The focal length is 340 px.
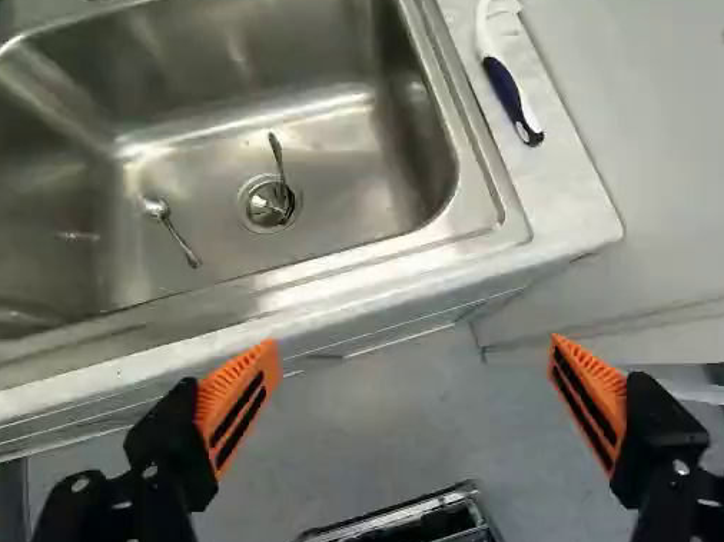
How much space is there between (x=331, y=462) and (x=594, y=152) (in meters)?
0.962

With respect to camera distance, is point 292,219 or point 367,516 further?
point 367,516

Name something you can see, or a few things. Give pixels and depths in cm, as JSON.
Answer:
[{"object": "dark handle", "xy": [502, 72], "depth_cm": 35.0}]

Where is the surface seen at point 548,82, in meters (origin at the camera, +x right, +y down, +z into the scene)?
(0.213, -0.217, 0.362)

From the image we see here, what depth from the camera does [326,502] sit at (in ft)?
3.069

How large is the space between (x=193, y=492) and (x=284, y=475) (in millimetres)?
974

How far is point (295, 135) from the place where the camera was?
2.049 feet

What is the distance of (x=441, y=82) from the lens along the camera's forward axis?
38.5 centimetres

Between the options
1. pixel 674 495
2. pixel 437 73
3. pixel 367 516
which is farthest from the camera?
pixel 367 516

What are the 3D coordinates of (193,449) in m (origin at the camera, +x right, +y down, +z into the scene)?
(-0.055, 0.059, 0.123)

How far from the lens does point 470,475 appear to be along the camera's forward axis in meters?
0.916

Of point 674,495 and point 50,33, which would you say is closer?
point 674,495

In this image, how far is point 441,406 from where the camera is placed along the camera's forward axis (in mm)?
968

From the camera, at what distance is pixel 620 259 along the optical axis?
0.328 meters

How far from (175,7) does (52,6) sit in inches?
6.23

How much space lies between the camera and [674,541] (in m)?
0.075

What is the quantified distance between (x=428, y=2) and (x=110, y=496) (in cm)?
52.7

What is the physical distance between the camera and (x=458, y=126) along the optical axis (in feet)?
1.204
